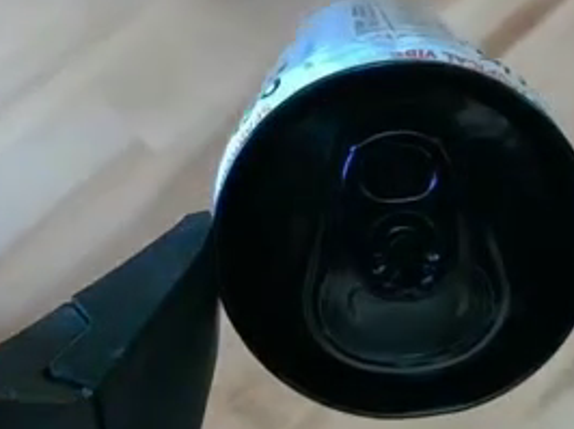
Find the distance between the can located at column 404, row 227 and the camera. ~10.0 cm
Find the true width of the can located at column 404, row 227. ~5.6 cm
